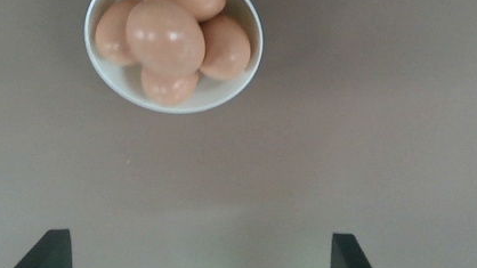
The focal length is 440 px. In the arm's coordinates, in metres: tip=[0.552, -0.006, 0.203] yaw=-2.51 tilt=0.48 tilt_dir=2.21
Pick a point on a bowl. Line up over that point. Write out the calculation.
Bowl: at (209, 100)
Spot straight below the gripper: (214, 33)
Error right in the image ≈ -0.005 m
Error up in the image ≈ -0.056 m
Image right, in the arm's axes = (cos(yaw), sin(yaw)) = (cos(-2.51), sin(-2.51)) = (-0.807, -0.590)
Image up, in the arm's axes = (-sin(yaw), cos(yaw)) = (0.590, -0.807)
Move = error right × image right + error up × image up = -0.005 × (-0.807, -0.590) + (-0.056) × (0.590, -0.807) = (-0.029, 0.048) m
Goal = tip + move = (0.552, -0.006) + (-0.029, 0.048) = (0.523, 0.042) m
Length of the move = √((-0.029)² + 0.048²) = 0.056 m
Lined up before the move (within 0.02 m)? 0.056 ≥ 0.02, so no
